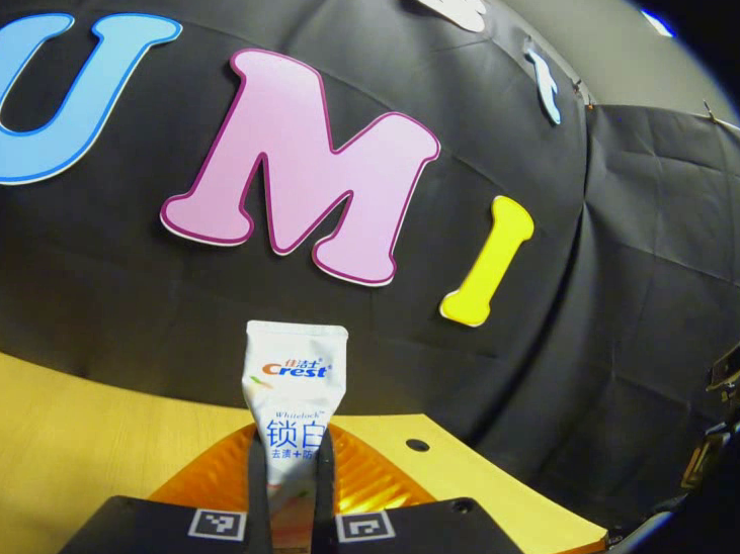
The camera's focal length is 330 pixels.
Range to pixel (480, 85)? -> That's 20.2 in.
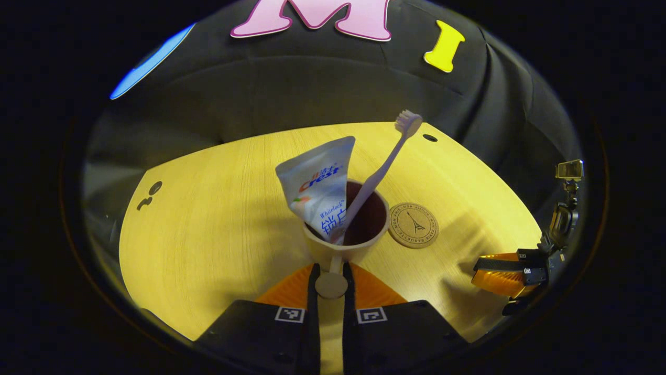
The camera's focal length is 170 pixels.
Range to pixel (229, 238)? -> That's 8.0 in.
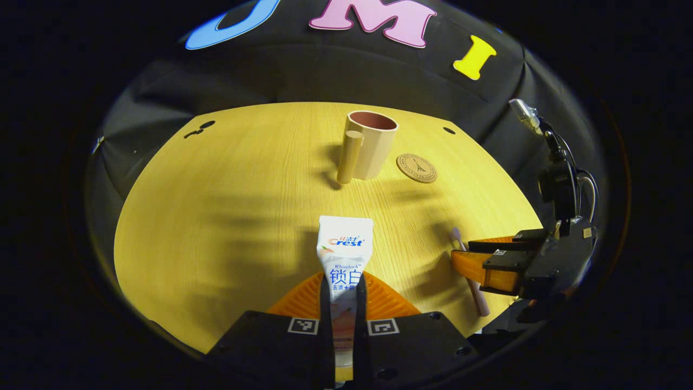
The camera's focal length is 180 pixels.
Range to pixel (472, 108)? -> That's 20.5 in.
